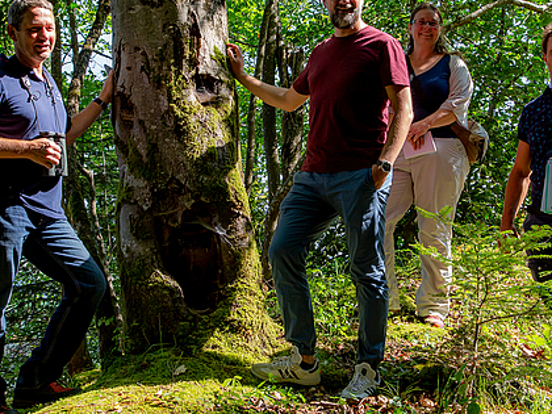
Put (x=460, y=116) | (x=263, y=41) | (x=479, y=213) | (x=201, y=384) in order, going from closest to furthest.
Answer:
1. (x=201, y=384)
2. (x=460, y=116)
3. (x=263, y=41)
4. (x=479, y=213)

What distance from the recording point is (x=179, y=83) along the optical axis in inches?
127

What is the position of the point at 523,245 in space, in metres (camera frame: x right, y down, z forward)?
(1.26, 0.19, 2.73)

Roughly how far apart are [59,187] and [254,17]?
13.3 meters

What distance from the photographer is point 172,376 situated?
298cm

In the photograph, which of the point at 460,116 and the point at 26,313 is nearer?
the point at 460,116

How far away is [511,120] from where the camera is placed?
872 cm

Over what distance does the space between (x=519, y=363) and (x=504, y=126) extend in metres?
6.52

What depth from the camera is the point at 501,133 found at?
8643mm

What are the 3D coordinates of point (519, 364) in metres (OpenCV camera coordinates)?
(1.39, 0.90, 3.10)

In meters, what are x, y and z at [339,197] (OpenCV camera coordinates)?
(0.37, -0.06, 3.11)

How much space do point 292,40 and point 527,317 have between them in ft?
30.0

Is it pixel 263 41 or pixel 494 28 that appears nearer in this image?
pixel 263 41

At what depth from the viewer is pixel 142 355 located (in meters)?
3.23

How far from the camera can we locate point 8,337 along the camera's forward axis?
31.5ft

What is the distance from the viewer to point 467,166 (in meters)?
4.35

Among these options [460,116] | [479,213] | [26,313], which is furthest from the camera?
[26,313]

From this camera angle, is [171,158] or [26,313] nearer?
[171,158]

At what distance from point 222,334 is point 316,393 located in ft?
2.09

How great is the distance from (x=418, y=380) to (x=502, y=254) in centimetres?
102

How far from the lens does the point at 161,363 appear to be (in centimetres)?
312

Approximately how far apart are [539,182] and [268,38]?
10.2ft

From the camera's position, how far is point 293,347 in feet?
10.4
